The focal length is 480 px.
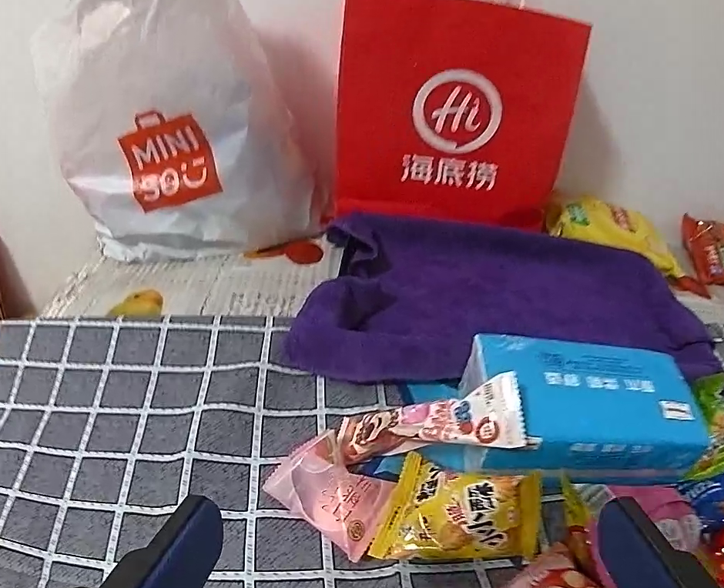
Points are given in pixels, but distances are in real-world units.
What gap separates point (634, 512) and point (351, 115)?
16.41 inches

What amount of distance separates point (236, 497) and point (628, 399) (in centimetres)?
24.4

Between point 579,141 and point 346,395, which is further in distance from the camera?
point 579,141

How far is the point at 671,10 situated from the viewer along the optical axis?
414 mm

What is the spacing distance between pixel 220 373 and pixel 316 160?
0.29 m

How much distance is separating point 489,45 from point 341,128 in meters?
0.16

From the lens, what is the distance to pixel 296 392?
323 mm

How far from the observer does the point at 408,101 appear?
0.42 m

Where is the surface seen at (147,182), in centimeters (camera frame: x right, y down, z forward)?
(-20.5, -11.2, 41.5)

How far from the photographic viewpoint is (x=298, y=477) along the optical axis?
24.8 cm

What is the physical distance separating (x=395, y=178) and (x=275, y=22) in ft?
0.75

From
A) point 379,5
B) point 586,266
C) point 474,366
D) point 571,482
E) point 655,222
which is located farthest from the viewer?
point 655,222

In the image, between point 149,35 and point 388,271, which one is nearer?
point 149,35

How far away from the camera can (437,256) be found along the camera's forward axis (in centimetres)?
48.1

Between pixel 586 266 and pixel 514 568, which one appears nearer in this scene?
pixel 514 568

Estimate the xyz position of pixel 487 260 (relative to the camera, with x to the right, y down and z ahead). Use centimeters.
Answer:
(12.8, -3.6, 47.9)

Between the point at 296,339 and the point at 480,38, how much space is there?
0.31 metres

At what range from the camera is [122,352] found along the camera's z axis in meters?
0.34

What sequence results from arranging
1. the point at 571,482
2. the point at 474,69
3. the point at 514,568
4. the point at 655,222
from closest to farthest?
the point at 514,568
the point at 571,482
the point at 474,69
the point at 655,222

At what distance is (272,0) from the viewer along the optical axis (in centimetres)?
44.4

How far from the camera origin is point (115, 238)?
0.46 meters

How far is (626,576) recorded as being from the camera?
0.08 meters

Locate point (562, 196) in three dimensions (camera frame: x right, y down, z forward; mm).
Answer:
(246, -129, 549)
